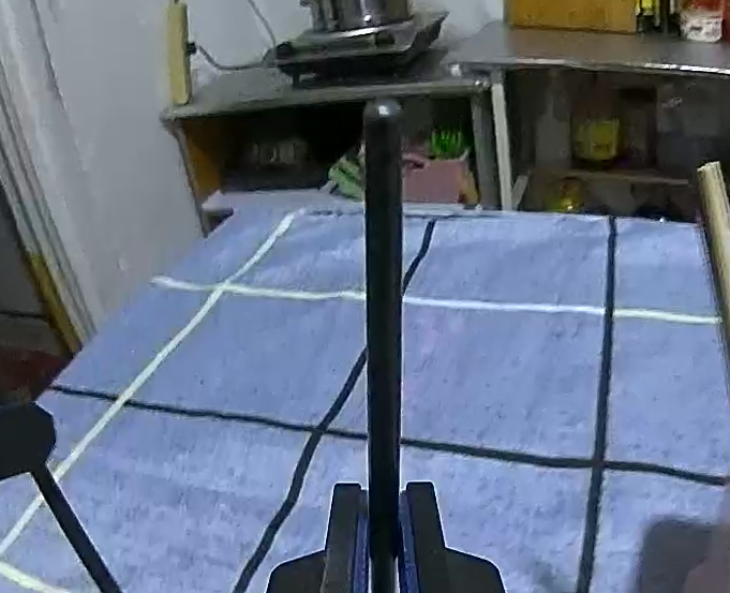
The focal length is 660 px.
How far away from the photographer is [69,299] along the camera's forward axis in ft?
4.62

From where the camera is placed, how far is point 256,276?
0.58 metres

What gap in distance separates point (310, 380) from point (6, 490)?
0.738 feet

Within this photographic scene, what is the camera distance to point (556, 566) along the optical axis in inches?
11.21

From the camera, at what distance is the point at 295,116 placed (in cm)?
152.9

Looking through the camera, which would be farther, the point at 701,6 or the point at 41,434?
the point at 701,6

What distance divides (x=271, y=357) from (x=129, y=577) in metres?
0.20

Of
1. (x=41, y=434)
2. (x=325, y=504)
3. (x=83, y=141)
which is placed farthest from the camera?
(x=83, y=141)

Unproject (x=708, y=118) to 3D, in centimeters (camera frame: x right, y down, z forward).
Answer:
(78.2, -42.0, 133.3)

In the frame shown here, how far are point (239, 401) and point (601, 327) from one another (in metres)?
0.25

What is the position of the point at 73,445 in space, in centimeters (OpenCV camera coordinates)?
(-20.1, 10.0, 41.5)

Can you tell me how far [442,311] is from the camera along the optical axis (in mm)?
489

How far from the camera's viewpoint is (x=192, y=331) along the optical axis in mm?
519

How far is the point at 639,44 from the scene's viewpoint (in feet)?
4.03

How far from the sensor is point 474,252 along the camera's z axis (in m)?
0.56

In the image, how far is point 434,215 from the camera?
629mm

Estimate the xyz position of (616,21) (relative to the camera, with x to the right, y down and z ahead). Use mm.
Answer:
(572, -638, 1348)

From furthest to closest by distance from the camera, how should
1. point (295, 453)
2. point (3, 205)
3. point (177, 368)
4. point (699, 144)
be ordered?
point (3, 205) > point (699, 144) > point (177, 368) > point (295, 453)

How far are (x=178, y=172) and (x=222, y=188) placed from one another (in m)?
0.13

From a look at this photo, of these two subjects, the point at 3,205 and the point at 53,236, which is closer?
the point at 53,236

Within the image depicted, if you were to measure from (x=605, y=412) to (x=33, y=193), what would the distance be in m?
1.26

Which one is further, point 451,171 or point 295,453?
point 451,171

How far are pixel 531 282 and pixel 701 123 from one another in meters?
1.13
